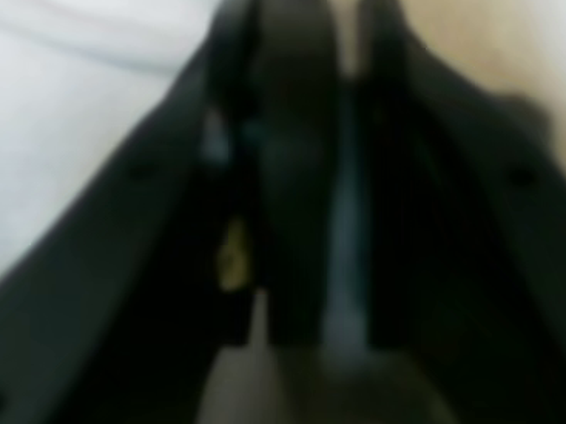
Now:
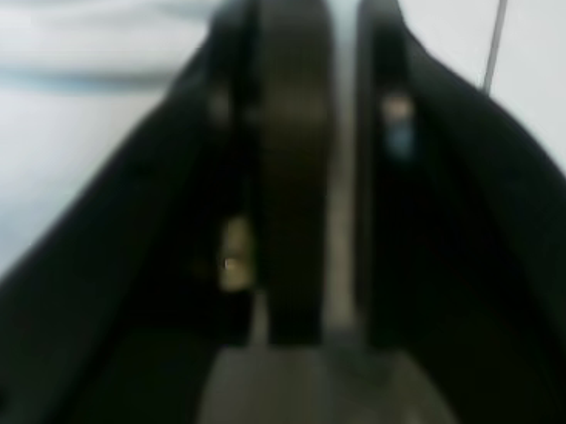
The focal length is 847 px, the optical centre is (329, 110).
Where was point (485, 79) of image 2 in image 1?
out of view
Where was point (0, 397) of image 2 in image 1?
on the gripper
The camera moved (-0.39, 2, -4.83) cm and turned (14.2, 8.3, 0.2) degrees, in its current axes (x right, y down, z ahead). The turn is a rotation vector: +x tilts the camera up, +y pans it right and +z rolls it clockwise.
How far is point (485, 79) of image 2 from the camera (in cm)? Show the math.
Same point in image 1: out of view, so can't triangulate
Depth ≈ 16.9 cm
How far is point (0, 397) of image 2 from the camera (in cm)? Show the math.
Same point in image 1: it moves with the camera, so can't triangulate
Depth ≈ 5.9 cm
